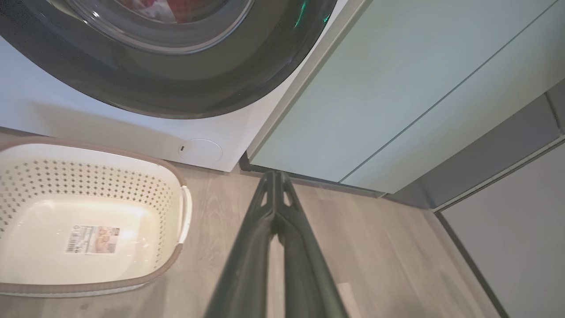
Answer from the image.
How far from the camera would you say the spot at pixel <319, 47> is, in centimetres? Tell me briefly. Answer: Looks like 41.1 cm.
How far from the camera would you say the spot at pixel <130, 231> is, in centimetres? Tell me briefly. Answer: Looks like 45.2 cm.
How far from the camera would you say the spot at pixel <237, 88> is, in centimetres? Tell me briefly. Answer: Looks like 39.3 cm.
